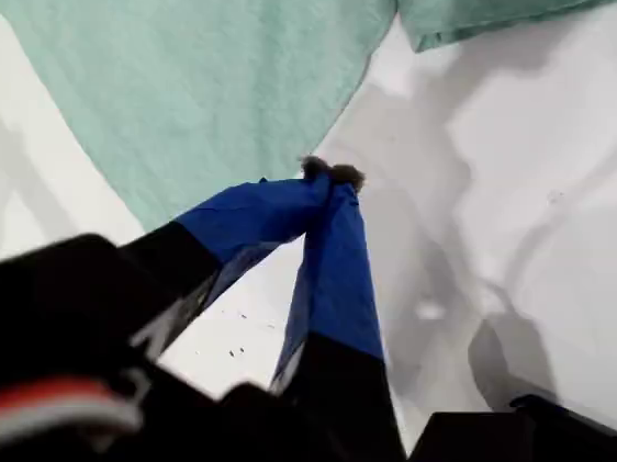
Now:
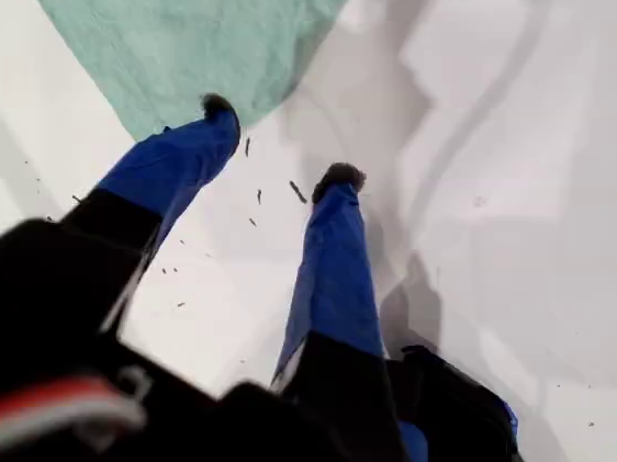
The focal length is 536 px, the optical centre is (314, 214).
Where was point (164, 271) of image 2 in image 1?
[231, 353]
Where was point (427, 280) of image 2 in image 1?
[515, 308]
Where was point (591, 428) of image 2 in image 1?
out of view
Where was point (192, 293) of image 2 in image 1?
[262, 373]
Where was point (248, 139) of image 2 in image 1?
hidden
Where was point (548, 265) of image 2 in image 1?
out of view
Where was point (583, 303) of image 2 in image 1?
out of view
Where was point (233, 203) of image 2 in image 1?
[286, 263]
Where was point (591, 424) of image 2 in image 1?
out of view
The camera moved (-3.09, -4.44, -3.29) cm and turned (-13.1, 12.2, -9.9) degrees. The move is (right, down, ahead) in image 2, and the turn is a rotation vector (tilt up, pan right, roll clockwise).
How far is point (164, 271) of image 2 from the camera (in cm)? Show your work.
In image 1: (231, 353)
Lens distortion: small
Corrected for the turn = (231, 353) rotated by (13.1, -12.2, 9.9) degrees = (99, 205)
Parallax in y = 205 - 271 = -66 px
Pixels from centre = 205 - 214 = -9 px
Depth = (focal length × move down - pixels from centre × move ahead) / parallax = (536 × (-4.44) - (-9) × (-3.29)) / (-66) = (-2379.84 - 29.61) / (-66) = -2409.45 / (-66) = 36.5 cm
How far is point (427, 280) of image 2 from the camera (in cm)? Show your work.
In image 1: (515, 308)
Lens distortion: small
Corrected for the turn = (515, 308) rotated by (13.1, -12.2, 9.9) degrees = (383, 204)
Parallax in y = 204 - 280 = -76 px
Pixels from centre = 204 - 214 = -10 px
Depth = (focal length × move down - pixels from centre × move ahead) / parallax = (536 × (-4.44) - (-10) × (-3.29)) / (-76) = (-2379.84 - 32.9) / (-76) = -2412.74 / (-76) = 31.7 cm
